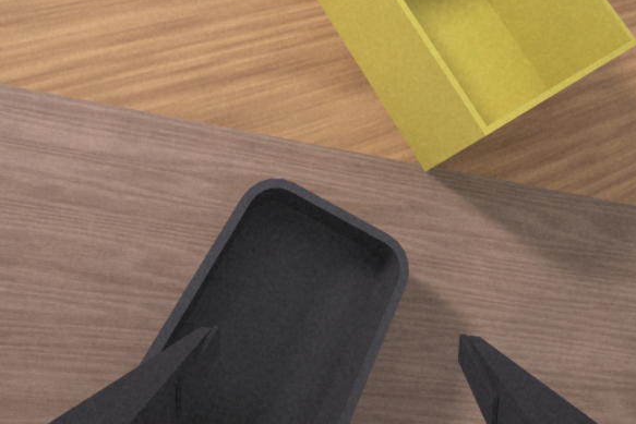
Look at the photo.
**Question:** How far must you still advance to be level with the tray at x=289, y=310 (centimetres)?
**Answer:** About 9.0 centimetres.

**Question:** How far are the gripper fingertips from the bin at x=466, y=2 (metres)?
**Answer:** About 0.288 metres.

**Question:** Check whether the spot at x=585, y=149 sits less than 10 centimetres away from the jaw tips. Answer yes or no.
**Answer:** No.

